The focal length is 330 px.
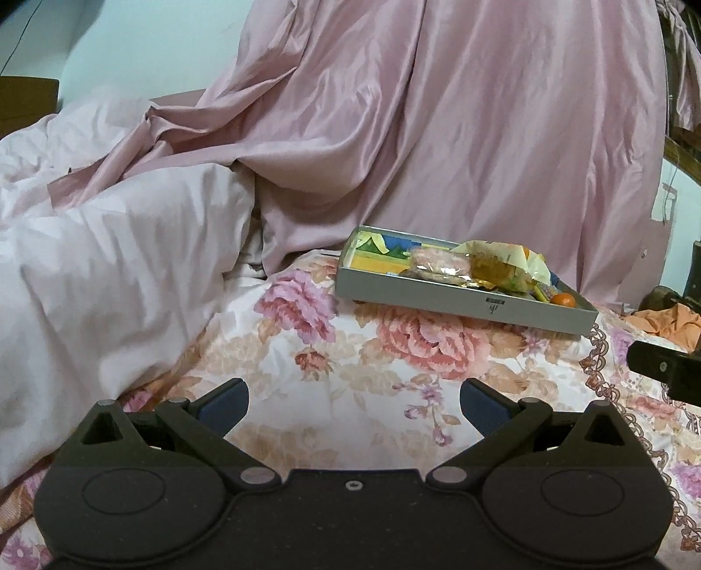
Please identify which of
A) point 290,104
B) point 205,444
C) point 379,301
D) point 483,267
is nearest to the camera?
point 205,444

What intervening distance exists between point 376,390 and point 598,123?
0.891m

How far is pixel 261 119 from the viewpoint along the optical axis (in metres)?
0.517

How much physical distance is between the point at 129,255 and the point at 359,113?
45.7 centimetres

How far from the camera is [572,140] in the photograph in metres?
0.560

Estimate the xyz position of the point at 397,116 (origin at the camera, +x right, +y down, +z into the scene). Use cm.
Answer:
(7.9, -33.8, 52.8)

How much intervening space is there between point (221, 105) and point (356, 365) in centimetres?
44.5

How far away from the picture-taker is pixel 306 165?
0.430 m

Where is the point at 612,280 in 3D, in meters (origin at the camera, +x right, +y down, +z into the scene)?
(0.720, -0.059, 0.701)

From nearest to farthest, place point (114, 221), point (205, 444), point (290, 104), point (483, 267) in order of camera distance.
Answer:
point (205, 444) < point (114, 221) < point (483, 267) < point (290, 104)

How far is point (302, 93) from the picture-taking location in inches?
20.09

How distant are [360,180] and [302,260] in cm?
17.5

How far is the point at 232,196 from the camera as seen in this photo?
0.381 metres

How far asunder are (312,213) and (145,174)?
1.047 ft

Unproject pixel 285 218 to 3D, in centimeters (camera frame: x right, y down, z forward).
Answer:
(-10.7, -13.2, 49.6)

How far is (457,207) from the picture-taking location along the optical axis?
25.85 inches

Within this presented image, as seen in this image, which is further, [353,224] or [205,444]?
[353,224]

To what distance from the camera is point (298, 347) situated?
1.196 feet

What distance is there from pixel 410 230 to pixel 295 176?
0.315 metres

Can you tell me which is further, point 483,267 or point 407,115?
point 407,115

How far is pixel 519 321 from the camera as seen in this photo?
0.360m

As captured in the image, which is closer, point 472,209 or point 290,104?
point 290,104

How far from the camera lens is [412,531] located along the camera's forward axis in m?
0.044
